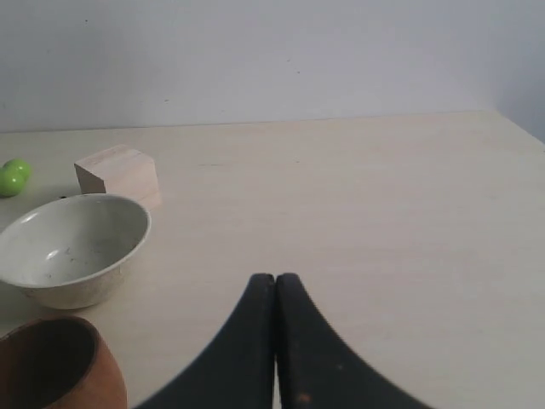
the point at (274,332) further than 20 cm from cam No.
Find the distance between the white bowl at (70,250) and the camera. 39.8 cm.
what is distance of the point at (391,19) to the camera 60.8 cm.
which one is more distant the point at (383,70) or the point at (259,387) The point at (383,70).
Guess how far the point at (324,79) is from the lens. 65.3 cm.
